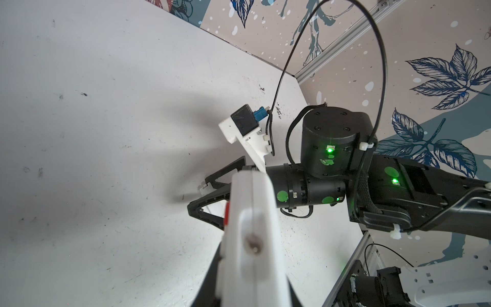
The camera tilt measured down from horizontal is 42 deg.
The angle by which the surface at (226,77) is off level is 0 deg.
